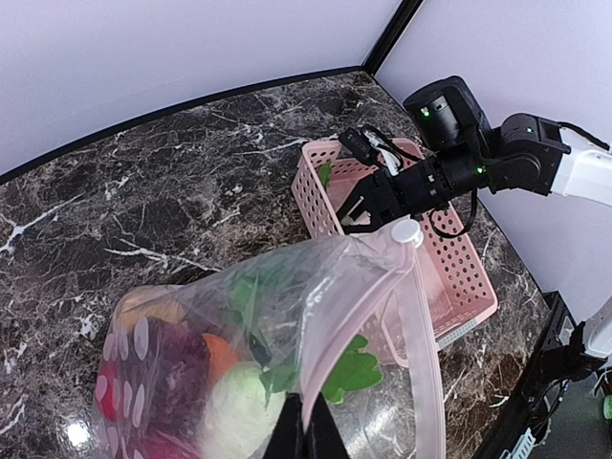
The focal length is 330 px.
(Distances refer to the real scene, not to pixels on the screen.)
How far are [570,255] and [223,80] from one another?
2.614ft

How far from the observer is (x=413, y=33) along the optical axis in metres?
0.633

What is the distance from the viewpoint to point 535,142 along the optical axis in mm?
240

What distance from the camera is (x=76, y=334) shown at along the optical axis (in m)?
0.292

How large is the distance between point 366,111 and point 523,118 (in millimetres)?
386

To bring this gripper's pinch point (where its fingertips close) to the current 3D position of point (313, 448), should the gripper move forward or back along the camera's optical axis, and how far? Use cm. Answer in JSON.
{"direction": "back", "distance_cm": 2.9}

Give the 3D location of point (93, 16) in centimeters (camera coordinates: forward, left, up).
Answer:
(27.5, 24.0, 25.1)

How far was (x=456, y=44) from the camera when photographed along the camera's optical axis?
0.571 metres

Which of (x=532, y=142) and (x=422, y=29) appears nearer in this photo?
(x=532, y=142)

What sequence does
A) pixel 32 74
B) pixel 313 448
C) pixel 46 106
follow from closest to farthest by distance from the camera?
pixel 313 448 < pixel 32 74 < pixel 46 106

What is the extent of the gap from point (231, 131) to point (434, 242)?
1.186 ft

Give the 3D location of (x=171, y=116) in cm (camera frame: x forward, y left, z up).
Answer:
(46.4, 19.6, 17.9)

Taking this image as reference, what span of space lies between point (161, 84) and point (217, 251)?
27.8cm

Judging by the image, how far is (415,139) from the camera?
2.102 feet

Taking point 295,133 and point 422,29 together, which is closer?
point 295,133

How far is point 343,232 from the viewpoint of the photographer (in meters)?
0.396

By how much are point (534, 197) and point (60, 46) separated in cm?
85.9

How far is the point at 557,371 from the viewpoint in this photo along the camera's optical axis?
42.7 cm

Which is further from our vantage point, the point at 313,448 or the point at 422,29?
the point at 422,29

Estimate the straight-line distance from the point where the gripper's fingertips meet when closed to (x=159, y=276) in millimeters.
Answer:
309

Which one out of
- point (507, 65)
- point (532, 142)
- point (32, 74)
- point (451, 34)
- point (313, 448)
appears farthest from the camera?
point (451, 34)

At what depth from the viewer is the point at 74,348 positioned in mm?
285

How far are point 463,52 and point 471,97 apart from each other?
410 mm

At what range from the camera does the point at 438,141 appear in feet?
1.000

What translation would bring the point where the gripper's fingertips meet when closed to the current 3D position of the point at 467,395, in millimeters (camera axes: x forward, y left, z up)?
(318, -255, -196)

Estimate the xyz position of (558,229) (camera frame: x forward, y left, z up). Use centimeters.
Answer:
(55.3, -56.4, 0.2)

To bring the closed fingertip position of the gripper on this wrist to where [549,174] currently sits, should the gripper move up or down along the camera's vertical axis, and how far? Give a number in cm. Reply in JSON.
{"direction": "up", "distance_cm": 10.9}
